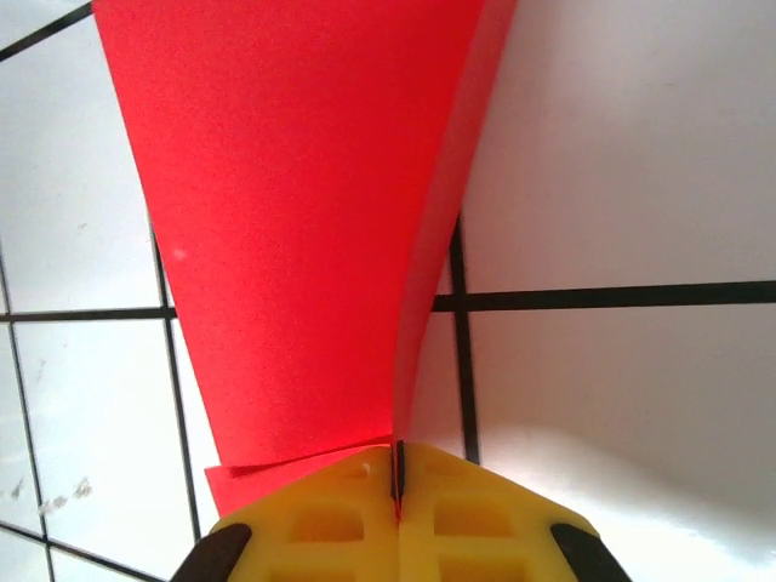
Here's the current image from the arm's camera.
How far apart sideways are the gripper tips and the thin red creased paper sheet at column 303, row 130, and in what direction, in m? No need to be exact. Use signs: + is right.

-0.02

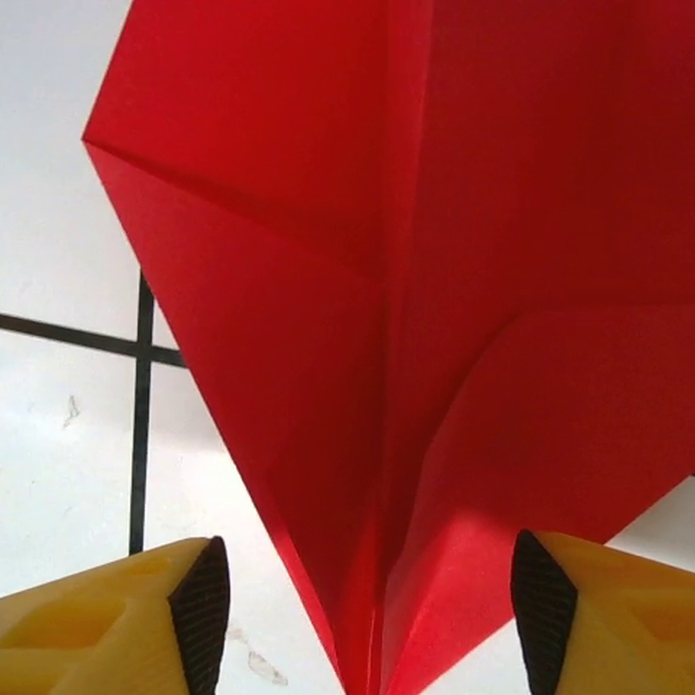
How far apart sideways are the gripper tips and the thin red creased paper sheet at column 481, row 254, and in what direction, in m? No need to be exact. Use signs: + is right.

0.02

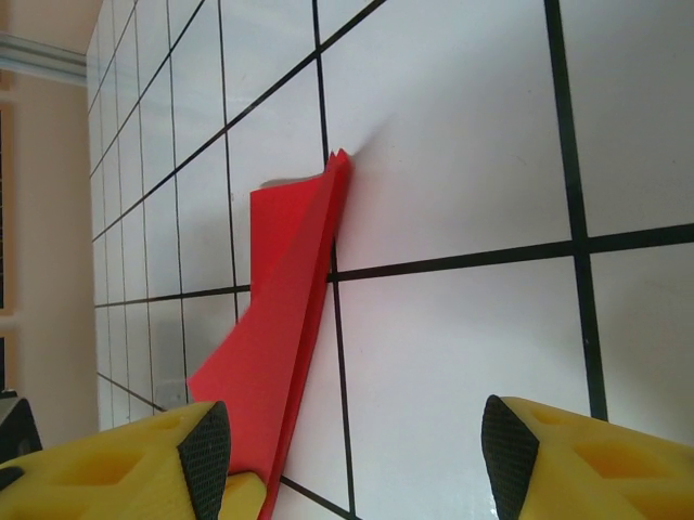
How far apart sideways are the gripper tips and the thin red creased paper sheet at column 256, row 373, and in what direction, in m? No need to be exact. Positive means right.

-0.05

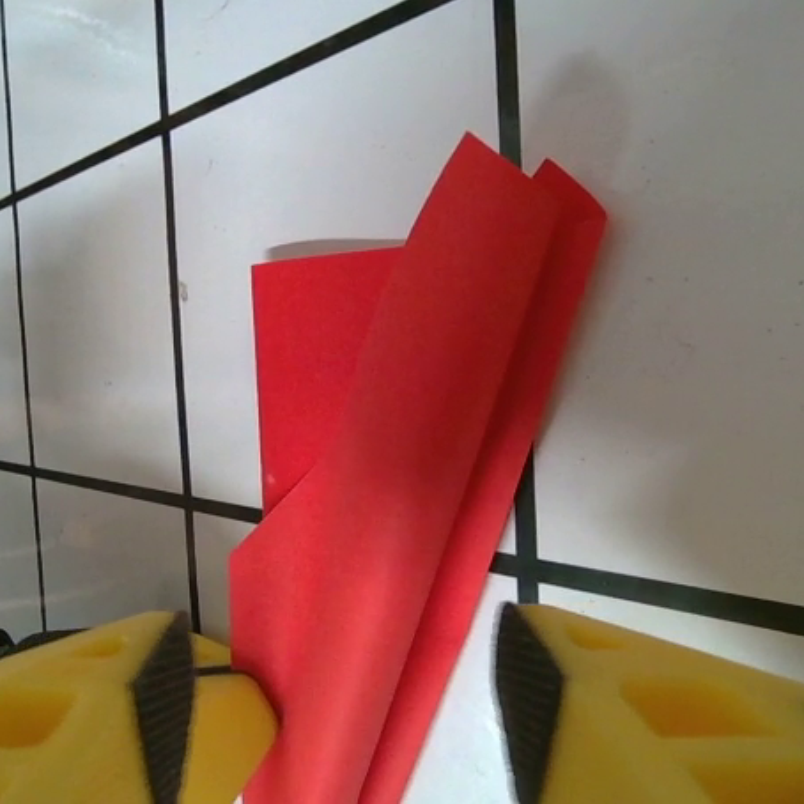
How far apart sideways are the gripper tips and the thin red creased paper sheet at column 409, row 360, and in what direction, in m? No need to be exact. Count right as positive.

0.01

